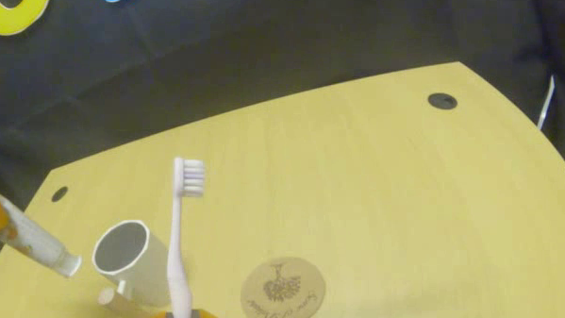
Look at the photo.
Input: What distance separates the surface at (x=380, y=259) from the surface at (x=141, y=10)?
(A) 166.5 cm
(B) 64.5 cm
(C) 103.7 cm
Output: (B) 64.5 cm
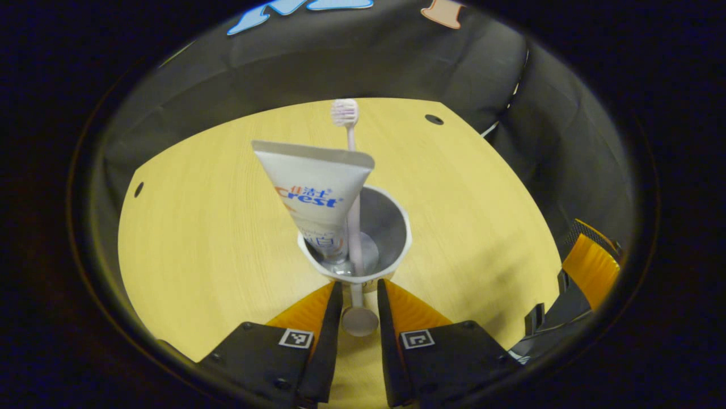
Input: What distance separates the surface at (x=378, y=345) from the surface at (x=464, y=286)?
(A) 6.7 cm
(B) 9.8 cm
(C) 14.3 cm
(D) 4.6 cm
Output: (C) 14.3 cm
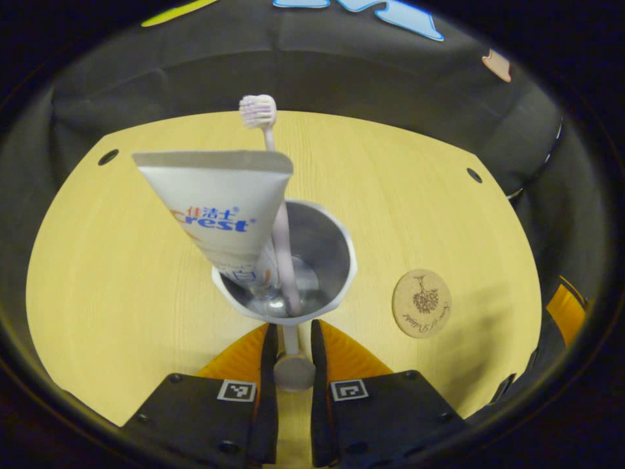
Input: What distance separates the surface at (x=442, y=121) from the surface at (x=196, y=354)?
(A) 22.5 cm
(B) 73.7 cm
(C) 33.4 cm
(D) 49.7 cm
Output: (B) 73.7 cm
